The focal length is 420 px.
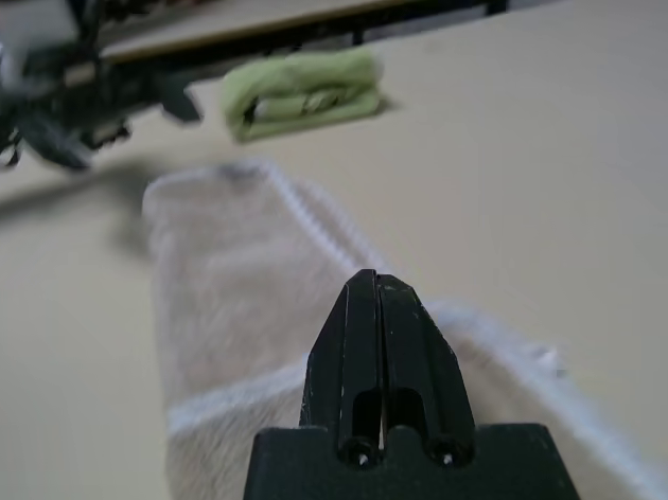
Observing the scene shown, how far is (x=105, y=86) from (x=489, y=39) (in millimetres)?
630

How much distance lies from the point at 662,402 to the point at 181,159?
1.385 ft

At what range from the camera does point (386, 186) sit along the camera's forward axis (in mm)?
336

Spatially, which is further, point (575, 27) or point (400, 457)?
point (575, 27)

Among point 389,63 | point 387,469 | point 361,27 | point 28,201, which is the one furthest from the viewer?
point 361,27

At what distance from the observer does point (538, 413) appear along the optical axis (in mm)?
143

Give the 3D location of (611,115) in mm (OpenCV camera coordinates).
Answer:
(270, -131, 401)

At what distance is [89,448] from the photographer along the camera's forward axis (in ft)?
0.602

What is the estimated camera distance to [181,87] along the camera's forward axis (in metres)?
0.311

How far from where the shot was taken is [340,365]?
0.086m

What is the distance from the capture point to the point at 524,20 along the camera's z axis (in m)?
0.783

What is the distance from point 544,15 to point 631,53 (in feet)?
1.027

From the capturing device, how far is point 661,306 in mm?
210

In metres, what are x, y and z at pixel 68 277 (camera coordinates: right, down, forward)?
(-0.187, 0.019, 0.288)

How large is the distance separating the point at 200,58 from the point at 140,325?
935 mm

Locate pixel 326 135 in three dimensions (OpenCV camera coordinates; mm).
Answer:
(-8, -120, 431)

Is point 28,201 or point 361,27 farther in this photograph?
point 361,27

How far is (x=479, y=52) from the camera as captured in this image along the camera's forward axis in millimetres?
633

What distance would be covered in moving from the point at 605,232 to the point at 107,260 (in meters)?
0.339

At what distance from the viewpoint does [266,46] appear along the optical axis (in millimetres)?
1050

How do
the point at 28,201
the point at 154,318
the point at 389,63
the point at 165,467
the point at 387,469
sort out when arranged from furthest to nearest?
the point at 389,63 → the point at 28,201 → the point at 154,318 → the point at 165,467 → the point at 387,469

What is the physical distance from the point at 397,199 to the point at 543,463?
268 millimetres
